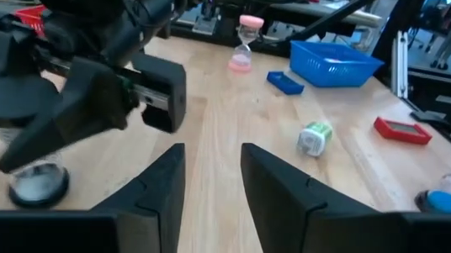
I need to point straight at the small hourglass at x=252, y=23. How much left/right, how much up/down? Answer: 106 mm to the right / 27 mm up
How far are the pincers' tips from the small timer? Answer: 398 mm
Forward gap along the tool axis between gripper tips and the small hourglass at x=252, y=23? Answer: 408 mm
